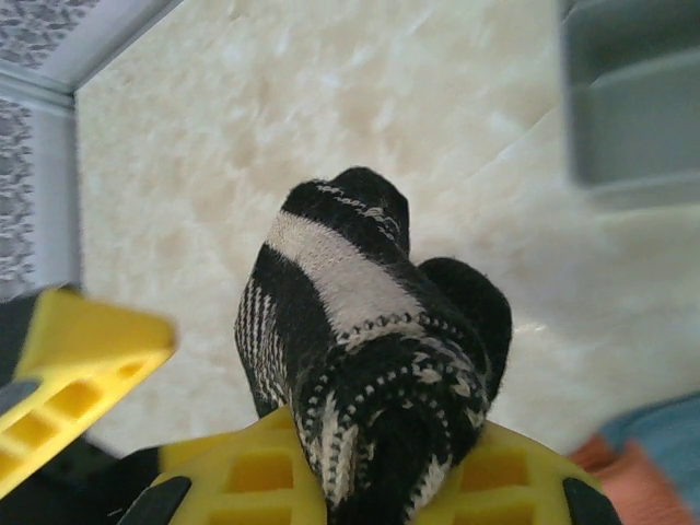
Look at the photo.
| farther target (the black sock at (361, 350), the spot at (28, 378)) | spot at (28, 378) |
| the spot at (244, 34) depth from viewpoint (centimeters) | 41.2 |
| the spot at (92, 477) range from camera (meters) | 0.176 |
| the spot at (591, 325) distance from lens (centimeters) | 23.6 |
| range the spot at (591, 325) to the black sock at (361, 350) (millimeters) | 220 |
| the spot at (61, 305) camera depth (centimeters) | 12.0 |
